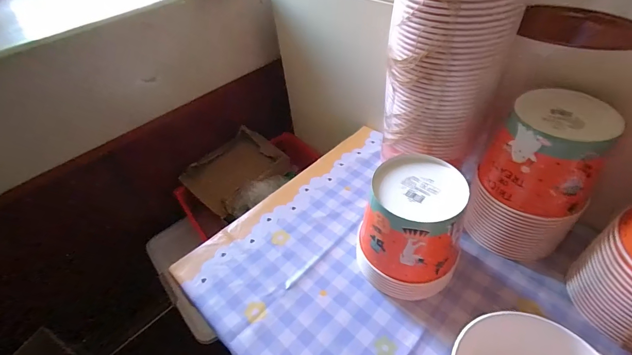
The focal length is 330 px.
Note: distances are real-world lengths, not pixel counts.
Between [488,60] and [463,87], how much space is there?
4.5 centimetres

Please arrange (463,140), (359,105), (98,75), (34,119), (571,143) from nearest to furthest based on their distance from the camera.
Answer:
(571,143), (463,140), (34,119), (98,75), (359,105)

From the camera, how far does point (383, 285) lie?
0.543m

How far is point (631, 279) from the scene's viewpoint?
1.367 feet

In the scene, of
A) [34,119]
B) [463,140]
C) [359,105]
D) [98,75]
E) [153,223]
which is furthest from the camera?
[359,105]

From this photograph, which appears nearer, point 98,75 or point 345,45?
point 98,75

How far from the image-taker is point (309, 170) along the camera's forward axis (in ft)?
2.521

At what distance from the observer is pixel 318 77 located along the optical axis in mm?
1175

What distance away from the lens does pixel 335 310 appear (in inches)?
20.78

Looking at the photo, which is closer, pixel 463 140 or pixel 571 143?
pixel 571 143

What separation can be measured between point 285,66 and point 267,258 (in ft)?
2.339

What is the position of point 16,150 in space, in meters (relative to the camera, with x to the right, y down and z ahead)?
(-0.592, -0.054, 0.650)

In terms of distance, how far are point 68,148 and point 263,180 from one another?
493mm

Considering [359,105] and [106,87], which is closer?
[106,87]

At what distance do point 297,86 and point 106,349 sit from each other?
111.9 centimetres

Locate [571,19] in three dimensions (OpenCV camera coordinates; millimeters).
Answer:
(347, -214, 445)

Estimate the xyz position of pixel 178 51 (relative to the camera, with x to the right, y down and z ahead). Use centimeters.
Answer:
(-39.7, -36.4, 94.4)

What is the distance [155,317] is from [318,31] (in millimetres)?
1192

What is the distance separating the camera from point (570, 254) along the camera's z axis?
55.5cm

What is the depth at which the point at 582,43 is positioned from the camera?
455 mm

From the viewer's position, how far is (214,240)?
0.634 metres

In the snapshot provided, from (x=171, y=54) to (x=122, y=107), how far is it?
0.201m

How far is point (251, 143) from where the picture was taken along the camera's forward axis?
1176mm
